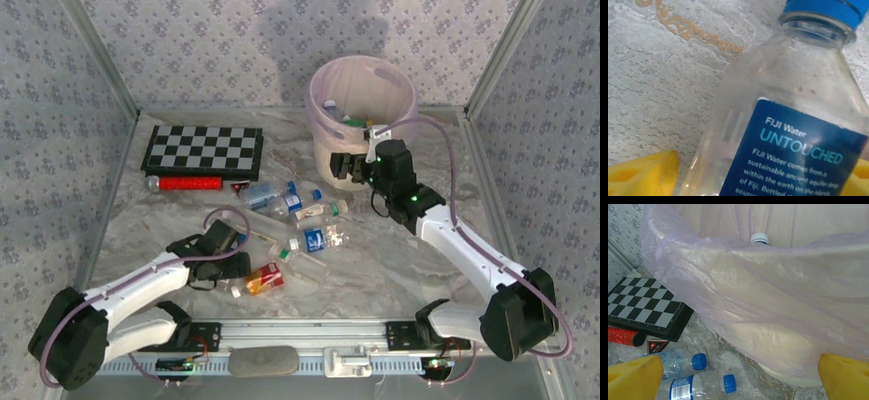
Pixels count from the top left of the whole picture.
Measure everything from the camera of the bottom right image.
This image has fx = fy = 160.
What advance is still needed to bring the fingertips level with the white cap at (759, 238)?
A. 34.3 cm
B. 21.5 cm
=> B
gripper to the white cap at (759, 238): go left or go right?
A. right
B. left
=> A
